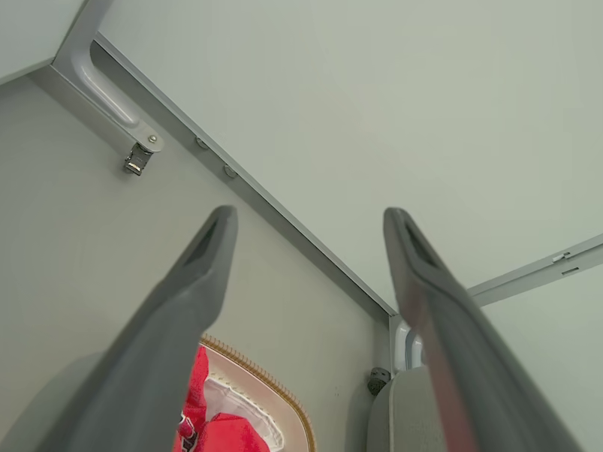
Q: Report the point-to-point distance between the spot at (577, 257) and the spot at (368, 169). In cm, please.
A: 49.3 cm
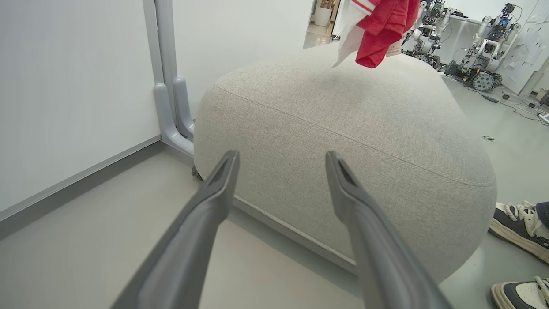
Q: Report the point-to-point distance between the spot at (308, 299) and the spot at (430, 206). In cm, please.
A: 30.2 cm
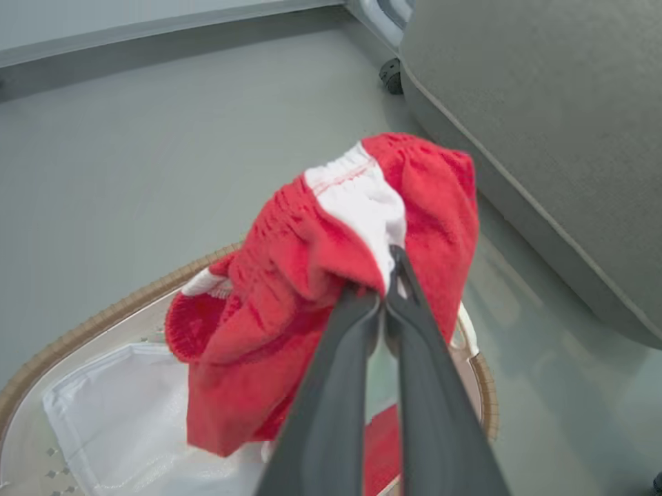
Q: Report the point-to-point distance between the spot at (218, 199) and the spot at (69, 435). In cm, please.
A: 28.6 cm
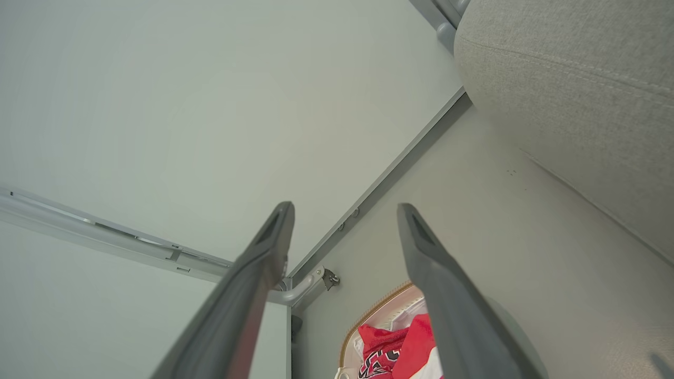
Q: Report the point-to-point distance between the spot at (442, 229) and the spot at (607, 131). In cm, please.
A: 46.3 cm
